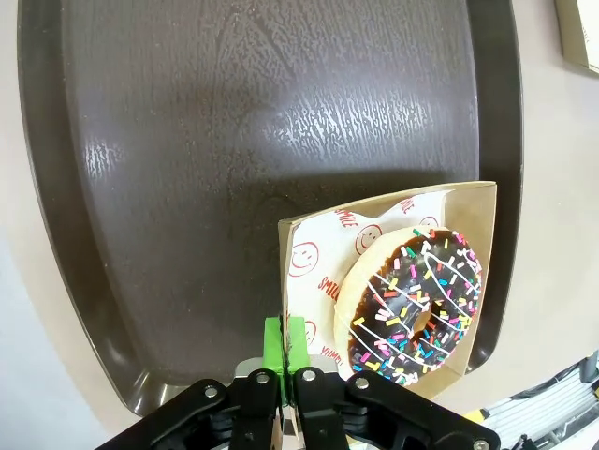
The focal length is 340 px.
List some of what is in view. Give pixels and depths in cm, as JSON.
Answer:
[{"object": "chocolate donut", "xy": [416, 304], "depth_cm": 16.2}, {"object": "dark tray", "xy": [233, 141], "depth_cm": 18.3}, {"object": "paper-lined cardboard box", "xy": [468, 202], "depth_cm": 17.7}]

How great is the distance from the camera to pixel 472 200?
0.176 m

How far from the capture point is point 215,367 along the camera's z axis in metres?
0.235

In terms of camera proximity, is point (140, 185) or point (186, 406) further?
point (140, 185)

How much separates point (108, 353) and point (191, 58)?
0.643 feet

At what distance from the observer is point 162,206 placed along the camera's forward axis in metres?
0.191

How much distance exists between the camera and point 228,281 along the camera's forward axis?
0.692ft

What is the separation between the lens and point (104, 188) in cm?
18.2

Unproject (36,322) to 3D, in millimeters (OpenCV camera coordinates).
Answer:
(-205, 72, 209)

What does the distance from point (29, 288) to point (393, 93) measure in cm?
28.6

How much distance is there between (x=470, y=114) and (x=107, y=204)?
23.4cm

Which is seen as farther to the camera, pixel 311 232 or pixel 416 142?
pixel 416 142

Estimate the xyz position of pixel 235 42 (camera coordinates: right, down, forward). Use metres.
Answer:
(-0.032, -0.104, 0.165)

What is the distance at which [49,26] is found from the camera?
138 mm

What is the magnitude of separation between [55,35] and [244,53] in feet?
0.395

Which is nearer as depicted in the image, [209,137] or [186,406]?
[186,406]

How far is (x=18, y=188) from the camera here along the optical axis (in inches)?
6.92

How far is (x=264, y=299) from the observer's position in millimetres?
217
